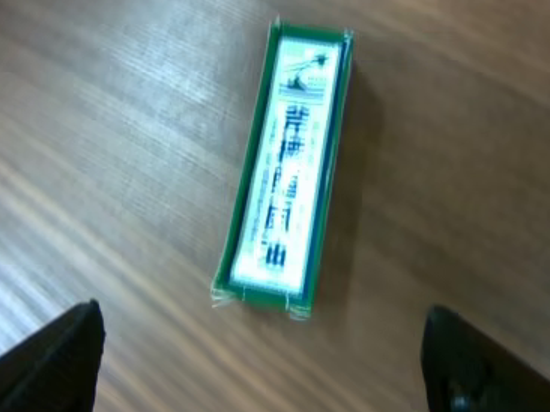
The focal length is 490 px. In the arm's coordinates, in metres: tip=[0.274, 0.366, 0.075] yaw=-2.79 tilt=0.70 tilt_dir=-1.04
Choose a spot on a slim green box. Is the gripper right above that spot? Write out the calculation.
Slim green box: at (268, 275)
Going straight down, the gripper lands at: (290, 309)
Offset right in the picture ~ -0.006 m
Offset up in the picture ~ 0.010 m
Picture right, in the arm's axes = (cos(yaw), sin(yaw)) = (cos(-2.79), sin(-2.79)) = (-0.939, -0.344)
Picture up, in the arm's axes = (-sin(yaw), cos(yaw)) = (0.344, -0.939)
Move = offset right * picture right + offset up * picture up = -0.006 * (-0.939, -0.344) + 0.010 * (0.344, -0.939) = (0.009, -0.007) m
Goal = tip + move = (0.274, 0.366) + (0.009, -0.007) = (0.283, 0.359) m
Distance to move = sqrt(0.009**2 + (-0.007)**2) = 0.011 m
Lined up (within 0.02 m)? 0.011 < 0.02, so yes
